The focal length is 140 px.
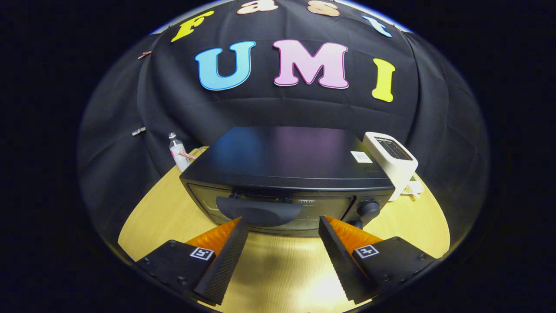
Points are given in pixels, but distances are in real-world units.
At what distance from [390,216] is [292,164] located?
0.340m

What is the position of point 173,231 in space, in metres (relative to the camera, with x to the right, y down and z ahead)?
(-0.300, 0.217, 0.257)

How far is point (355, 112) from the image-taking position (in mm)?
609

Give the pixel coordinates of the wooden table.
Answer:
(282,269)

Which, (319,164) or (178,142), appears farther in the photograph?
(178,142)

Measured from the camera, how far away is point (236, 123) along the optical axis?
671 millimetres

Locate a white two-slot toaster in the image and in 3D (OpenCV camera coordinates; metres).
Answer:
[391, 160], at (0.257, -0.004, 0.264)

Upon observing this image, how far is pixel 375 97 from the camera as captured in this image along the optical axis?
546mm

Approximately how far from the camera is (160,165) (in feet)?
2.380

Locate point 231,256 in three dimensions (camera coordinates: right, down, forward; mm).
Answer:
(-37, 80, 77)

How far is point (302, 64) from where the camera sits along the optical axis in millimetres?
489

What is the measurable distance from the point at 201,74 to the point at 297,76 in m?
0.487

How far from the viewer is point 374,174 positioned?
0.175 metres

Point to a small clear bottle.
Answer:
[178,153]

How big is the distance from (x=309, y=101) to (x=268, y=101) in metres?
0.192

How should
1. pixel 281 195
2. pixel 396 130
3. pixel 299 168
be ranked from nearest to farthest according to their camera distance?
pixel 281 195 → pixel 299 168 → pixel 396 130

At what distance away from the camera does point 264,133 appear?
1.009 ft

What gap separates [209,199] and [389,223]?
16.80 inches

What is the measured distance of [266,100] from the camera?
60.3 centimetres

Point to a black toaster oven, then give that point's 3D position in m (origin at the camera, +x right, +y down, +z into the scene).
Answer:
(286,160), at (0.006, -0.003, 0.212)

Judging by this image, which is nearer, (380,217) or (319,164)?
(319,164)
